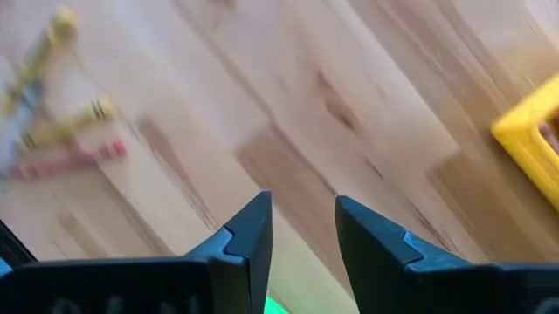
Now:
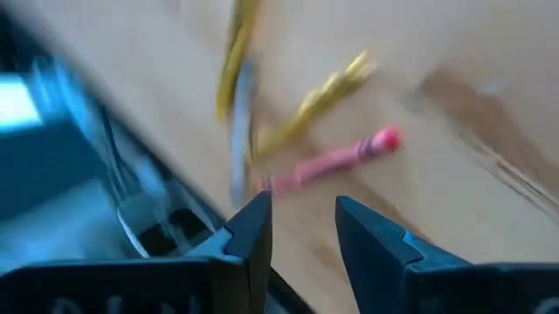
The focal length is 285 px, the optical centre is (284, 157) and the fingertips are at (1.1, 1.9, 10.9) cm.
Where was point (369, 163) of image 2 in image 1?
[107, 161]
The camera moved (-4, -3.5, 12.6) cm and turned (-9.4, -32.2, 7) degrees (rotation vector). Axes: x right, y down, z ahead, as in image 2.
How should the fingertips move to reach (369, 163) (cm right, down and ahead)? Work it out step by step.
In image 1: (107, 161)
Lens distortion: small
Corrected for the turn = (107, 161) rotated by (9.4, 32.2, -7) degrees = (284, 125)
Parallax in x = 284 - 369 = -85 px
Pixels from centre = 284 - 284 = 0 px
Depth = (focal length * move right - pixels from centre * move ahead) / parallax = (285 * (-4) - 0 * 12.6) / (-85) = (-1140 - 0) / (-85) = -1140 / (-85) = 13.4 cm
Right of the camera = (x - centre x) * depth / focal length = (369 - 284) * 13.4 / 285 = 4.0 cm
Down from the camera = (y - centre y) * depth / focal length = (163 - 157) * 13.4 / 285 = 0.3 cm
From the fingertips = (right, down, depth) - fingertips = (4.0, 0.3, 13.4) - (1.1, 1.9, 10.9) = (2.9, -1.6, 2.5) cm
Between the fingers? no
